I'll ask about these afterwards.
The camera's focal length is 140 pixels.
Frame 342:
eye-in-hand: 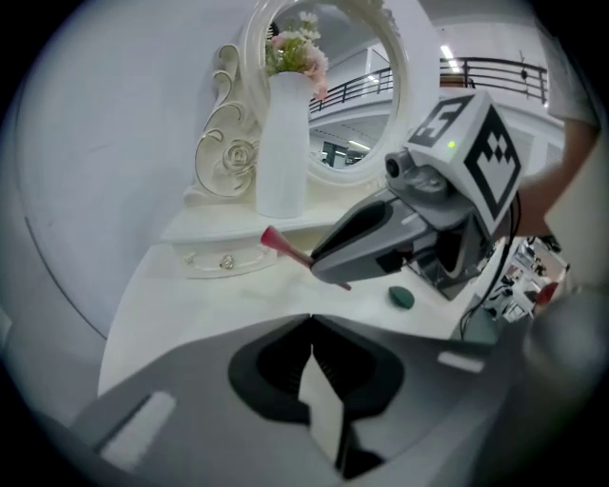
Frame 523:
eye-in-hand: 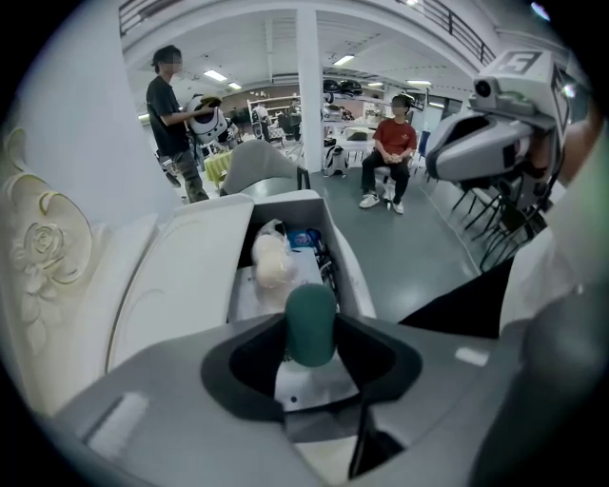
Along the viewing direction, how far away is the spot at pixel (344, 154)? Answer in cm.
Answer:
About 186.0 centimeters from the camera.
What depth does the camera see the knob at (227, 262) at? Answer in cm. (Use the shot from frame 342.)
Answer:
The depth is 20.6 centimeters.
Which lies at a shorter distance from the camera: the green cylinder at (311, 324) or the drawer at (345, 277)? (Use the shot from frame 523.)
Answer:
The green cylinder is nearer.
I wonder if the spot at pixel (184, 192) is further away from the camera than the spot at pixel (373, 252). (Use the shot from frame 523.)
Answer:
yes
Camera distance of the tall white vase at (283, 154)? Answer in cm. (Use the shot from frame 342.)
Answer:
About 19.9 centimeters from the camera.
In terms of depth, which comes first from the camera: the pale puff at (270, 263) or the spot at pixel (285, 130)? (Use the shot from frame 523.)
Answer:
Looks like the pale puff at (270, 263).
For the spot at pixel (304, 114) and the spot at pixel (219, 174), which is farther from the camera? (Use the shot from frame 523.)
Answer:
Probably the spot at pixel (219, 174).
